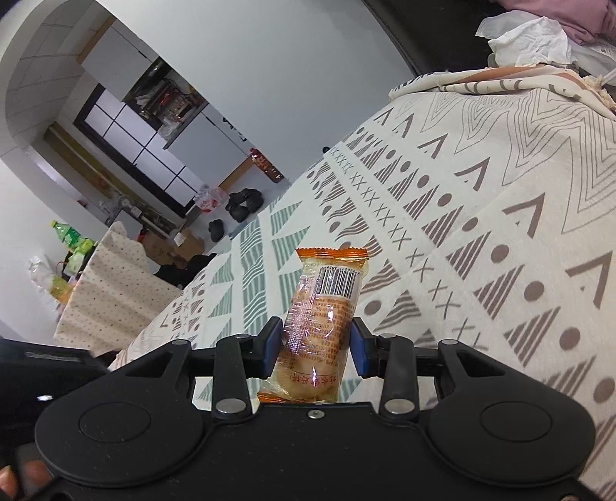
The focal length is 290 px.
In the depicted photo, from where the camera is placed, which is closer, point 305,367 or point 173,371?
point 173,371

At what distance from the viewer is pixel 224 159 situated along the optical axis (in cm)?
248.6

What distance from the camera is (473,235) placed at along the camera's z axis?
0.731 ft

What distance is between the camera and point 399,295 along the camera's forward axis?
0.250 meters

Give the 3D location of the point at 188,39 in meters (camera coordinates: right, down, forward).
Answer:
(-0.581, -0.980, 0.948)

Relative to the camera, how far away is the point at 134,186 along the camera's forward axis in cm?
280.0

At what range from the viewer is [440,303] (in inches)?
8.53

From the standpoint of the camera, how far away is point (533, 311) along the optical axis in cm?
15.4

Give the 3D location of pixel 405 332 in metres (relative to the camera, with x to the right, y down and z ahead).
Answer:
(0.074, 0.065, 0.225)

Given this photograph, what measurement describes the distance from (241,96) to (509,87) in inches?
49.48

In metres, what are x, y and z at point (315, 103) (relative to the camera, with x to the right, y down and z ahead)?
(0.001, -0.744, 1.290)

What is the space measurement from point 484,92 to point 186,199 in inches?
131.69

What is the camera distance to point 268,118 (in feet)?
4.268

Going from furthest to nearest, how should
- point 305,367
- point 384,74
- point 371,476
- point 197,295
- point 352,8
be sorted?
point 384,74 > point 352,8 > point 197,295 > point 305,367 > point 371,476

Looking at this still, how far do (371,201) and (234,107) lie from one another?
118.0cm

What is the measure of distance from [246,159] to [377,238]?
247.7 cm

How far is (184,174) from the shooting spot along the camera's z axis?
292.4 cm

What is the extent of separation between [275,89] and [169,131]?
1606 millimetres

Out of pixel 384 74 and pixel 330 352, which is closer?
pixel 330 352

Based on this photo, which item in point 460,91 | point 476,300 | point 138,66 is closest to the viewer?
point 476,300

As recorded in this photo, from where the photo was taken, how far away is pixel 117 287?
0.792 metres

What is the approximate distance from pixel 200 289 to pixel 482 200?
53.3 cm

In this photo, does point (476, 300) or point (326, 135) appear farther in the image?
point (326, 135)
